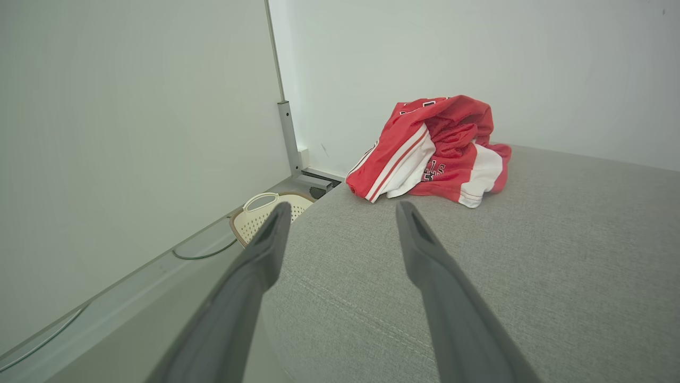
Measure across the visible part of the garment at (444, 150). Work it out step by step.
True size: about 22.6 cm
Edge pixels: (373, 146), (511, 154)
Apparent size = sqrt((511 - 373)^2 + (154 - 146)^2) = 138 px
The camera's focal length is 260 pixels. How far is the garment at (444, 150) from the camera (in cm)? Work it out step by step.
Depth = focal length * true size / apparent size = 260 * 22.6 / 138 = 42.6 cm
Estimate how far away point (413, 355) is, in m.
0.230
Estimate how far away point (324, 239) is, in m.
0.346
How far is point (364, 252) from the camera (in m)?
0.313
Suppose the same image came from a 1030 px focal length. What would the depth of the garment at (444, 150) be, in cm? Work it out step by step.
Depth = focal length * true size / apparent size = 1030 * 22.6 / 138 = 168.7 cm
